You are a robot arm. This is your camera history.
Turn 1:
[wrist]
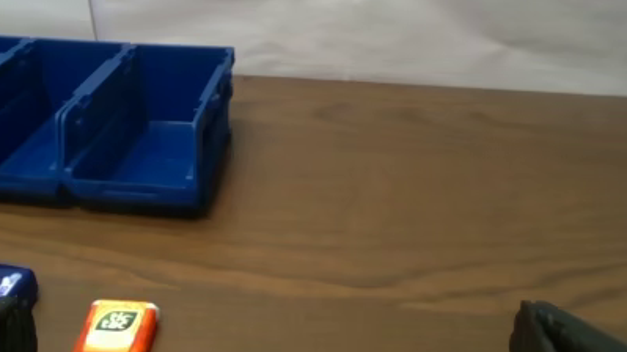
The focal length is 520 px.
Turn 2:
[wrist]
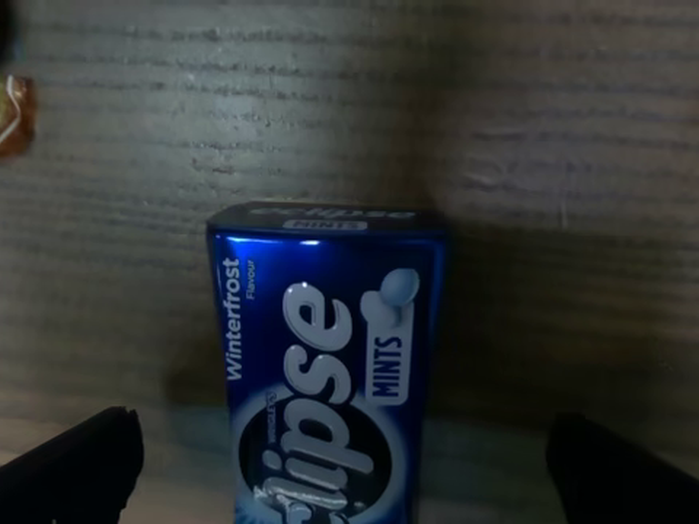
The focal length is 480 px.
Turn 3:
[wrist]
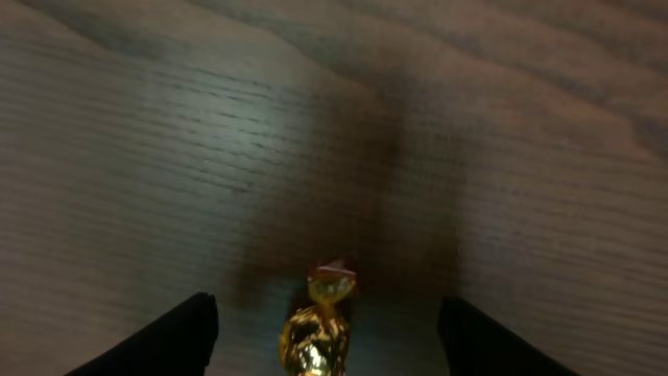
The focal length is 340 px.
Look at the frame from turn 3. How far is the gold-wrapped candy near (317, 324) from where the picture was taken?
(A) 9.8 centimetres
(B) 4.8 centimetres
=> (A)
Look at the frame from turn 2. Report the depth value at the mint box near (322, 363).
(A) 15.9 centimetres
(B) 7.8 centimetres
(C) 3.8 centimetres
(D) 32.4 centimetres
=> (B)
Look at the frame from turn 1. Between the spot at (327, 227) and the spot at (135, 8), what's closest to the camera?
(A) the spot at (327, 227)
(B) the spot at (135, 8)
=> (A)
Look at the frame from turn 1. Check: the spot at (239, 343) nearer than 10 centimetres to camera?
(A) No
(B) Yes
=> (A)
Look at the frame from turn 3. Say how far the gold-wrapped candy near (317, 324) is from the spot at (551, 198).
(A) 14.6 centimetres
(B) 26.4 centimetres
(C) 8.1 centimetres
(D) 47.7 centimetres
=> (C)
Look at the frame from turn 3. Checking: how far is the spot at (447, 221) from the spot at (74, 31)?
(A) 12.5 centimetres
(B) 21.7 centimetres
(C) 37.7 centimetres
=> (A)
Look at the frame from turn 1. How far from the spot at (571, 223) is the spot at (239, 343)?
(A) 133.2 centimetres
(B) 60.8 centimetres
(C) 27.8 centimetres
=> (C)
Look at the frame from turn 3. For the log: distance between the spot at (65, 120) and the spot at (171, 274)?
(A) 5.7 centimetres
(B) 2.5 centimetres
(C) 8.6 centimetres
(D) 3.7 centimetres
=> (A)
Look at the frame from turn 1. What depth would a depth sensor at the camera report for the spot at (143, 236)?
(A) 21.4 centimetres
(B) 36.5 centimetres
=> (B)
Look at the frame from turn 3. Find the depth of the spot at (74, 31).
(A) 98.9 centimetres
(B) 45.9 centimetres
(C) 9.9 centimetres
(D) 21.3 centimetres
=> (C)
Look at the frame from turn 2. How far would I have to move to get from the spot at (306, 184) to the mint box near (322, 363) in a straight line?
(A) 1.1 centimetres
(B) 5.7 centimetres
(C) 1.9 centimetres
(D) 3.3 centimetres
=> (D)
